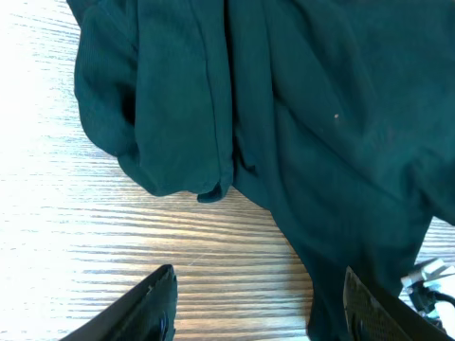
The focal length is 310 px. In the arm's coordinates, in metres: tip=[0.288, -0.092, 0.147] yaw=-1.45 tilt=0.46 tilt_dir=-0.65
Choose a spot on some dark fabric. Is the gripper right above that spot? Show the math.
Dark fabric: pixel (326, 103)
Spot straight below the gripper: (201, 195)
Error right in the picture ≈ 0.092 m
Error up in the picture ≈ 0.065 m
Picture right, in the arm's axes = (cos(yaw), sin(yaw)) = (cos(-1.45), sin(-1.45)) = (0.121, -0.993)
Picture up, in the arm's axes = (-sin(yaw), cos(yaw)) = (0.993, 0.121)
Move = error right × picture right + error up × picture up = 0.092 × (0.121, -0.993) + 0.065 × (0.993, 0.121) = (0.076, -0.083) m
Target = tip + move = (0.288, -0.092) + (0.076, -0.083) = (0.364, -0.175) m
Length of the move = √(0.076² + (-0.083)²) = 0.113 m
Lined up (within 0.02 m)? 0.113 ≥ 0.02, so no
